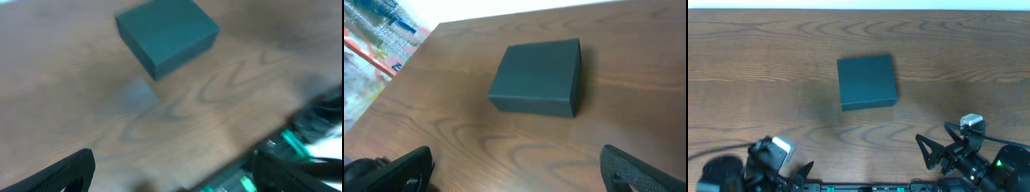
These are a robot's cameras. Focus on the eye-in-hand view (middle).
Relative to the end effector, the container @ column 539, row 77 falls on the right.
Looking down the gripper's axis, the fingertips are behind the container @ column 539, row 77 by 0.308 m.
